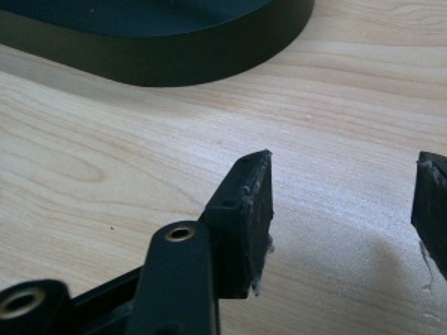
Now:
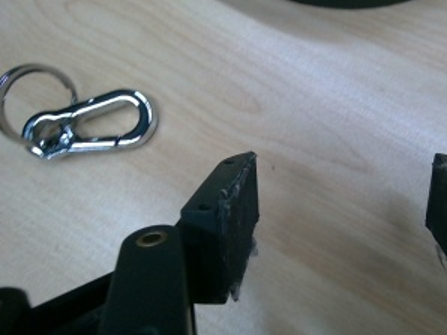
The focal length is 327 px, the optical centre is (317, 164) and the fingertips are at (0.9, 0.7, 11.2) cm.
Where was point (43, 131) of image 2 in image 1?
out of view
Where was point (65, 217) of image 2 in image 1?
out of view
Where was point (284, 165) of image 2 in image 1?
[123, 224]
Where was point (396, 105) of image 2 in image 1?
[232, 154]
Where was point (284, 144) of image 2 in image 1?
[124, 204]
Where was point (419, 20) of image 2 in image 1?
[250, 85]
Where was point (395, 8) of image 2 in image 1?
[230, 79]
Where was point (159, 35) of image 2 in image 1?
[7, 128]
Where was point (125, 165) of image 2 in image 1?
out of view
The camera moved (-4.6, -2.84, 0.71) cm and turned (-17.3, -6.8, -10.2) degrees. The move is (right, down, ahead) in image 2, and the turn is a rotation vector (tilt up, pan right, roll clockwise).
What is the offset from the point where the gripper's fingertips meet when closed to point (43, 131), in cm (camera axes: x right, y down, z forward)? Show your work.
In image 1: out of view, so can't triangulate
Estimated depth ≈ 12.4 cm
Right of the camera = (x - centre x) * depth / focal length = (43 - 317) * 12.4 / 327 = -10.4 cm
Down from the camera = (y - centre y) * depth / focal length = (131 - 164) * 12.4 / 327 = -1.3 cm
Offset = (right, down, depth) - fingertips = (-10.4, -1.3, 12.4) - (0.9, 0.7, 11.2) = (-11.3, -2.0, 1.2) cm
Is that point where the fingertips would close? no
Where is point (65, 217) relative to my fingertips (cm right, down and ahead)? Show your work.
In image 1: out of view, so can't triangulate
Estimated depth ≈ 12.2 cm
Right of the camera = (x - centre x) * depth / focal length = (65 - 317) * 12.2 / 327 = -9.4 cm
Down from the camera = (y - centre y) * depth / focal length = (217 - 164) * 12.2 / 327 = 2.0 cm
Offset = (right, down, depth) - fingertips = (-9.4, 2.0, 12.2) - (0.9, 0.7, 11.2) = (-10.3, 1.3, 1.0) cm
Is that point where the fingertips would close? no
